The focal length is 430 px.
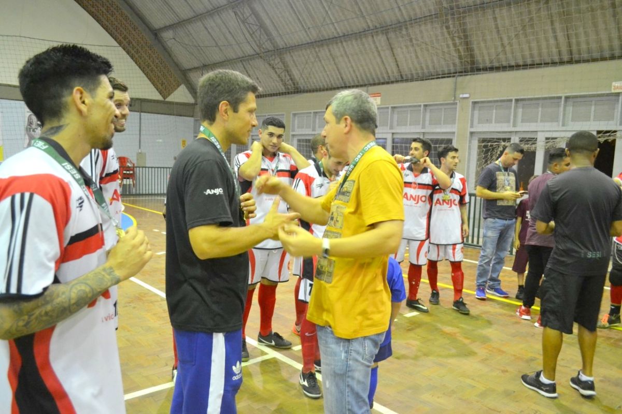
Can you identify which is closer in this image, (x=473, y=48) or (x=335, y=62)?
(x=473, y=48)

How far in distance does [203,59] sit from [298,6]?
6133 millimetres

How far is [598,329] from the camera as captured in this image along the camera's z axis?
4.91 meters

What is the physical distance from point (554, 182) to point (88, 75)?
333cm

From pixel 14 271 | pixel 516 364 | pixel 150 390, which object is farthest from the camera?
pixel 516 364

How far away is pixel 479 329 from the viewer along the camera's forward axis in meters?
4.87

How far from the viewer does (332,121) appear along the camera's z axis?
209cm

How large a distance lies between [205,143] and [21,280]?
101 centimetres

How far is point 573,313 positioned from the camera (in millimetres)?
3295

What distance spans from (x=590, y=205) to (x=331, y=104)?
2374 millimetres

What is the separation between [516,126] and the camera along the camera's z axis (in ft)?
34.6

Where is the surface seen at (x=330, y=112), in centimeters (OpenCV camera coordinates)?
(9, -46, 210)

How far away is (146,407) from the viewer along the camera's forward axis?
307 centimetres

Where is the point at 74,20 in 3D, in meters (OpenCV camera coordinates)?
(-9.36, -7.41, 17.09)

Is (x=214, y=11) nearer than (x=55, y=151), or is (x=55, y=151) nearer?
(x=55, y=151)

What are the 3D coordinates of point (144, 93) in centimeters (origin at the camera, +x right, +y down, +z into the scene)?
(-724, -496, 1878)

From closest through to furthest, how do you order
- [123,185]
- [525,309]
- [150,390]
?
[150,390] → [525,309] → [123,185]

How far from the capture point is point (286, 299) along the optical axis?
571 centimetres

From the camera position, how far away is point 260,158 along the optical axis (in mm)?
3631

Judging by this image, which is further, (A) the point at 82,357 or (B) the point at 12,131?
(B) the point at 12,131

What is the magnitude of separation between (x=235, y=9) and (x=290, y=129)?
4.58 m

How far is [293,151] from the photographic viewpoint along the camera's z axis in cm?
429

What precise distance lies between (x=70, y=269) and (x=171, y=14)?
1855cm
